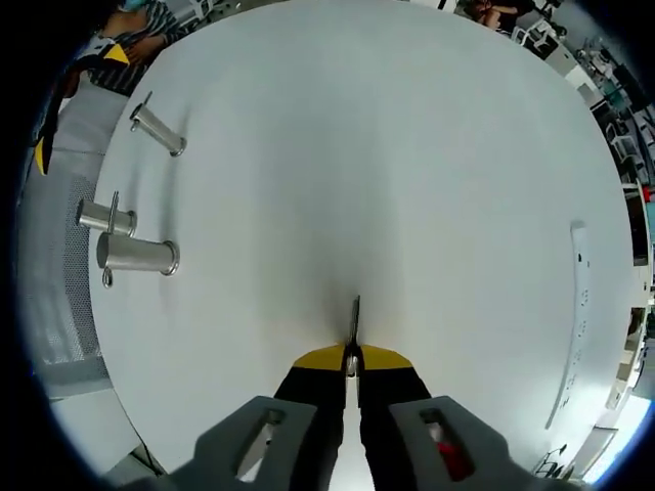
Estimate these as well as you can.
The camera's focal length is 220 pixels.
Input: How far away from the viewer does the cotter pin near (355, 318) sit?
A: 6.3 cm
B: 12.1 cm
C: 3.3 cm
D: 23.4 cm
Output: B
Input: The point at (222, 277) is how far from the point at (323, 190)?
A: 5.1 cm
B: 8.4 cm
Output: B
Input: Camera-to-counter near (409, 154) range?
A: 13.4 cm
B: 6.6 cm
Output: A
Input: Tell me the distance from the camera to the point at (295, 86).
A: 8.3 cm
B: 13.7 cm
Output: B
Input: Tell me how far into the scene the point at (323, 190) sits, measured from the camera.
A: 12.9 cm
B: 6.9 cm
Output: A
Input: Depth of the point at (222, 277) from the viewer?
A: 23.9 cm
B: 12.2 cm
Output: B
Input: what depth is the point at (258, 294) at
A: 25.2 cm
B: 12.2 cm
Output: B
